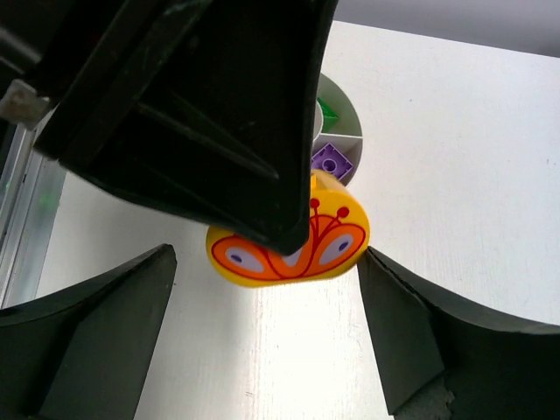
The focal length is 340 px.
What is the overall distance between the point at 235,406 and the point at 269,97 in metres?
0.30

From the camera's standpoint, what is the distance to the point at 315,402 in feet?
1.05

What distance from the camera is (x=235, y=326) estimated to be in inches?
12.97

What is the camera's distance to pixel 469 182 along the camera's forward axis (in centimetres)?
41.3

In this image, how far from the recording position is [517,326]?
6.6cm

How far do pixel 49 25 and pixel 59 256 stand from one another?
0.32 meters

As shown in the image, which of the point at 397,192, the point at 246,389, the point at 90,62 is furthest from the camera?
the point at 397,192

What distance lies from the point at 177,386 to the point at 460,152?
41.1 cm

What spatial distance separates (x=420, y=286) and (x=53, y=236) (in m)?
0.35

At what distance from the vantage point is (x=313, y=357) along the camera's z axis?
1.090 feet

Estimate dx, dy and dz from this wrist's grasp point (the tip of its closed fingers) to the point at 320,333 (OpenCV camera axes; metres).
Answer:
(0.046, 0.101, 0.190)

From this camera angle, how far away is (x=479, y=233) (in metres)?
0.40

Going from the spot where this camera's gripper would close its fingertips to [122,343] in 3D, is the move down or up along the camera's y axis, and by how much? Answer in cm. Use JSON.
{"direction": "down", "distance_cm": 2.2}

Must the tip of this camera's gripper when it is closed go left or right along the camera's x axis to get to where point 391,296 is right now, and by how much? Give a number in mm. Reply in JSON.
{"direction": "right", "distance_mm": 41}

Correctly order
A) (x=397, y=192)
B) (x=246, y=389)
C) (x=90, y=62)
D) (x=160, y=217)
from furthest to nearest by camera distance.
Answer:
(x=397, y=192) > (x=160, y=217) > (x=246, y=389) > (x=90, y=62)

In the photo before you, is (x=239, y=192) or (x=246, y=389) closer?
(x=239, y=192)

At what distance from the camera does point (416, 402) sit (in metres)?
0.09

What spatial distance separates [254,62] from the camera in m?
0.08

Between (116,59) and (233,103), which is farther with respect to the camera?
(233,103)

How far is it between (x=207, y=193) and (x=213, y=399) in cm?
27.4

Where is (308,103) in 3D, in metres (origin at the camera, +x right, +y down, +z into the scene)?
(0.007, -0.028, 0.087)

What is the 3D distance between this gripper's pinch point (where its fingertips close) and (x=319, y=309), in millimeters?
216

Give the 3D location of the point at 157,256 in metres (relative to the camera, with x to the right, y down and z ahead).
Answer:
(-0.047, 0.016, 0.130)

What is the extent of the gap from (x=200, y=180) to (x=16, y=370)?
59mm

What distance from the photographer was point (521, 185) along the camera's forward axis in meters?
0.42

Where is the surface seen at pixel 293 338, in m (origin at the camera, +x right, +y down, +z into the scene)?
(0.013, 0.120, 0.334)
